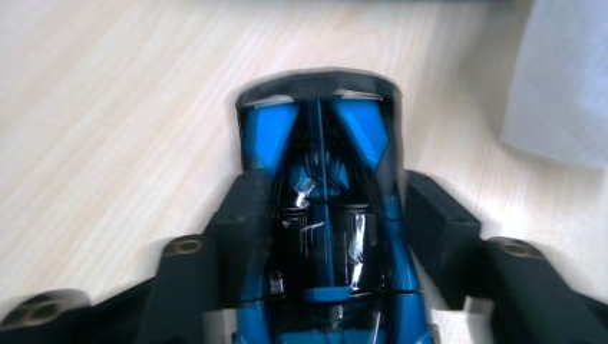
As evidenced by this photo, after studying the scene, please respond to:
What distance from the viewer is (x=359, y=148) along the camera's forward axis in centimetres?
9.8

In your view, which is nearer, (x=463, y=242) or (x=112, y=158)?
(x=463, y=242)

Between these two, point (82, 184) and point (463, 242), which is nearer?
point (463, 242)

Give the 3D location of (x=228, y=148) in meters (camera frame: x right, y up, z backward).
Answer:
(-0.038, 0.012, -0.156)

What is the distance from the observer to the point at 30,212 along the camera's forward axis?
0.15 m

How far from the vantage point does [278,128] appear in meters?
0.10

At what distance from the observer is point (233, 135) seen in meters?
0.16

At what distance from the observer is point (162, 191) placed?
0.15m

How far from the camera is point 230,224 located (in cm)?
7.2

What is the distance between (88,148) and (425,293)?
170 millimetres

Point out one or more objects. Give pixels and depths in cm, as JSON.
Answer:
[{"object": "blue toy car", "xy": [320, 172], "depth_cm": 9.6}]

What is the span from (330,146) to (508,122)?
0.11m

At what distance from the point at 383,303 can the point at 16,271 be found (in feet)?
0.51

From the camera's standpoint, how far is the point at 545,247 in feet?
0.42

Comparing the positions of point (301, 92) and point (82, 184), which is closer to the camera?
point (301, 92)

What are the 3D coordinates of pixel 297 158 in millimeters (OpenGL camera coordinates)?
(-2, 4, -99)

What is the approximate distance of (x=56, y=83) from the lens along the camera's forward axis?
18.1 centimetres
